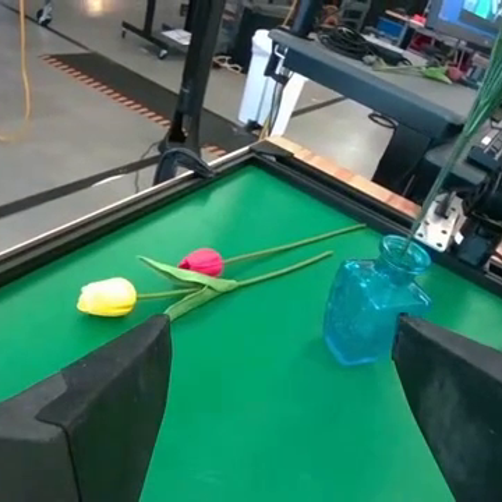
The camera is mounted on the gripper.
If a robot used the yellow bud seen at [106, 300]'s position as its estimate of where the blue vase seen at [378, 293] is, which way would that estimate be off in the image, right or left?
Left

Because of the yellow bud seen at [106, 300], which side of the frame is the safe lane, left or right?
Right

If the blue vase seen at [378, 293] were packed so it is in the same image column as the red tulip seen at [202, 260], would that mean pushing it right?
No

